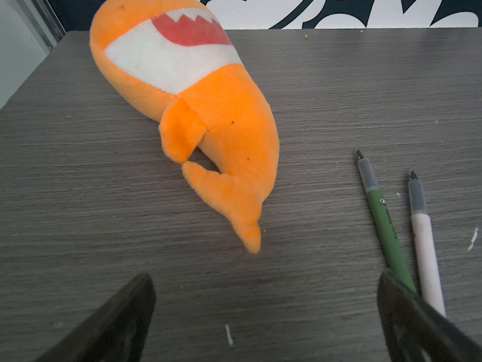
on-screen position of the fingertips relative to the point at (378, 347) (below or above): above
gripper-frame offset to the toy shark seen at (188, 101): 2.1 inches left; 1.8 inches up; 4.3 inches forward
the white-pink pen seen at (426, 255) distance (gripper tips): 5.1 inches
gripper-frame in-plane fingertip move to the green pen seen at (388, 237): 3.6 inches right; 1.4 inches down
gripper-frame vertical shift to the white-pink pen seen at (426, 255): 1.5 inches down
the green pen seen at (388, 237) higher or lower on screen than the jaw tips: higher
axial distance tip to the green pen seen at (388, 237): 2.4 inches
